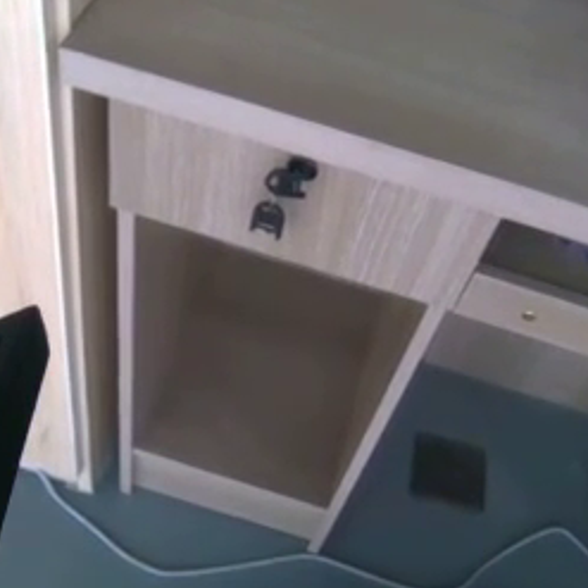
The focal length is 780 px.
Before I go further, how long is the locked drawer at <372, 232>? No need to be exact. 29 centimeters or so.
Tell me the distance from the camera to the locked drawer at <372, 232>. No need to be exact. 59 centimeters, roughly.
